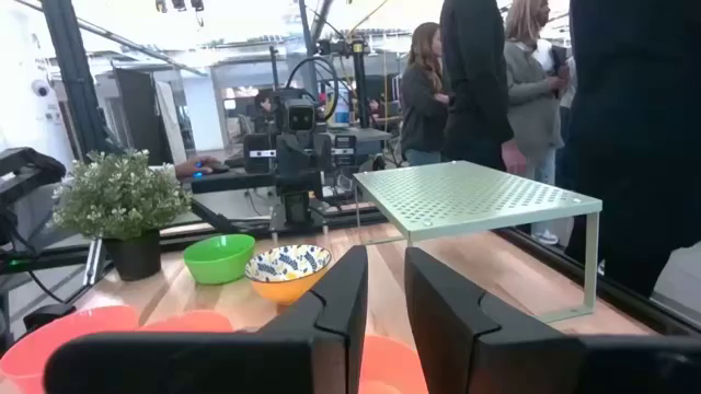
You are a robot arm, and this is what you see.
When the point at [375, 369] and the point at [462, 203] are compared by camera distance, the farther is the point at [462, 203].
The distance between the lens and the point at [560, 58] is 2499 millimeters.
Along the camera's viewing axis, the point at [489, 140] is 1359 millimeters out.
In the real scene, the point at [402, 360] and the point at [375, 369] are separated by 32 millimeters, point to point.
